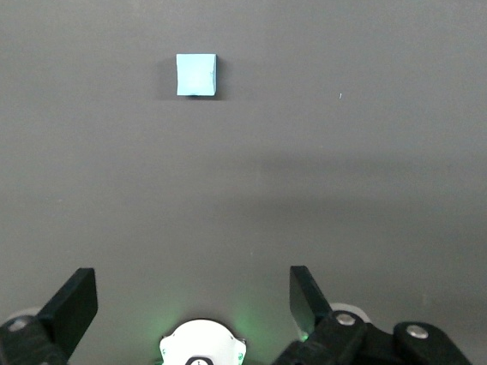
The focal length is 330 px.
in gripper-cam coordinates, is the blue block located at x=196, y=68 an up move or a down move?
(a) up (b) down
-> (a) up
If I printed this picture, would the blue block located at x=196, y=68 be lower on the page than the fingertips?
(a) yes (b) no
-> (b) no
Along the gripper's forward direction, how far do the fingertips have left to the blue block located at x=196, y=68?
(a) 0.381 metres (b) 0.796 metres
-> (a) 0.381 metres
